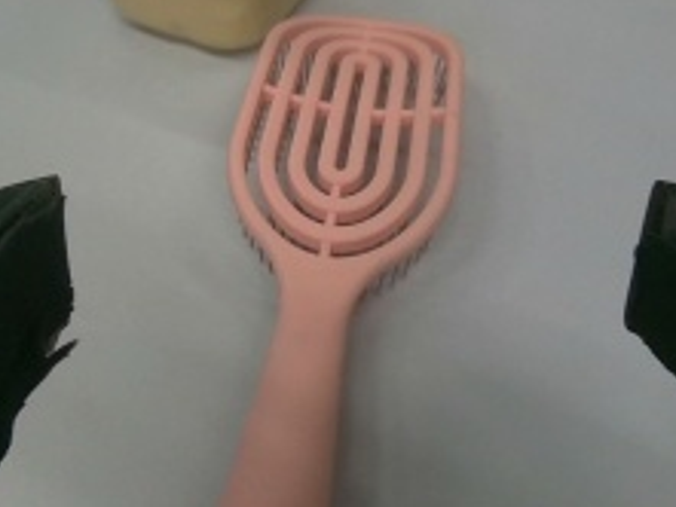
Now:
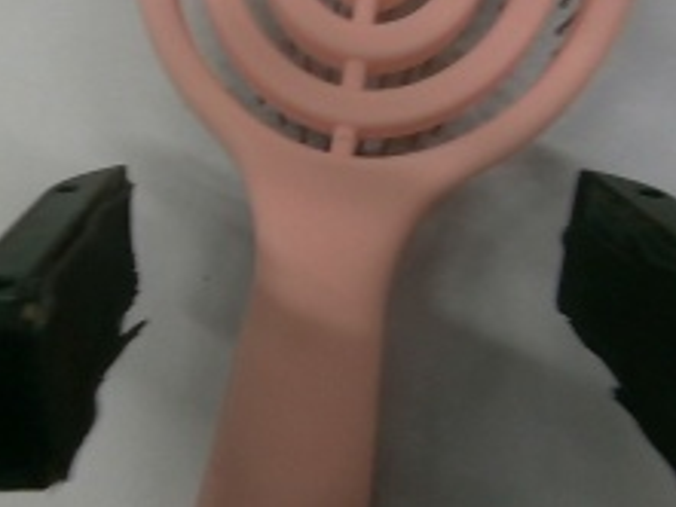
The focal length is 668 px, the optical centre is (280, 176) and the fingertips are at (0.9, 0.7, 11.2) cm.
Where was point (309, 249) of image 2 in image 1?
[307, 301]
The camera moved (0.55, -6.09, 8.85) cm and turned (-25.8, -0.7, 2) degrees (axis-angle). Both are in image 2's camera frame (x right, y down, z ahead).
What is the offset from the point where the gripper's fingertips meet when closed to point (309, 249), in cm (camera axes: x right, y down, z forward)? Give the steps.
Same point in image 1: (307, 301)
Lens distortion: small
Without the rotation = (307, 301) rotated by (25.8, 0.7, -2) degrees = (315, -7)
Parallax in y = -7 - 249 = -256 px
Pixels from centre = -7 - 176 = -183 px
Depth = (focal length * move down - pixels from centre * move ahead) / parallax = (668 * (-6.09) - (-183) * 8.85) / (-256) = (-4068.12 - (-1619.55)) / (-256) = -2448.57 / (-256) = 9.6 cm
Right of the camera = (x - centre x) * depth / focal length = (309 - 280) * 9.6 / 668 = 0.4 cm
Down from the camera = (y - centre y) * depth / focal length = (249 - 176) * 9.6 / 668 = 1.0 cm
Offset = (right, down, depth) - fingertips = (0.4, 1.0, 9.6) - (0.9, 0.7, 11.2) = (-0.5, 0.3, -1.6) cm
Would the fingertips close on that exact spot? yes
